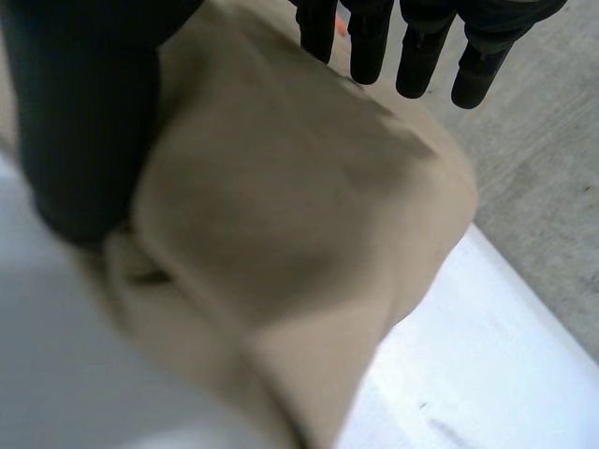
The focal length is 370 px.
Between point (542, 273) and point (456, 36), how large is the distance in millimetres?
450

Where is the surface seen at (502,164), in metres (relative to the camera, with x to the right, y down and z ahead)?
(0.344, -0.096, 0.612)

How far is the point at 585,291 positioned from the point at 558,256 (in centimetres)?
5.8

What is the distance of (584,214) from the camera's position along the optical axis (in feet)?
1.755

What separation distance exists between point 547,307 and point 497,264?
0.124 meters

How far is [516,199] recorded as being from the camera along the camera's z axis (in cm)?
59.3

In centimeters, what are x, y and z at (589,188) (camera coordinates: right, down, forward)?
(42.9, -4.8, 53.4)

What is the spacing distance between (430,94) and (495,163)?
0.185m

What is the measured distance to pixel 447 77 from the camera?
2.253ft

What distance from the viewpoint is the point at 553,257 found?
55.2 centimetres

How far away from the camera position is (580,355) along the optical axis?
475 millimetres

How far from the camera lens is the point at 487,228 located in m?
0.616

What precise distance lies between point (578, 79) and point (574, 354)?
15.87 inches

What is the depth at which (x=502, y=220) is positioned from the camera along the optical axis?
1.981 feet

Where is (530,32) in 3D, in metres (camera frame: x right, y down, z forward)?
(0.388, -0.314, 0.605)

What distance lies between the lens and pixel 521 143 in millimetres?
596

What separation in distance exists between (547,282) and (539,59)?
1.177ft

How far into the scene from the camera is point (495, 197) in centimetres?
61.3
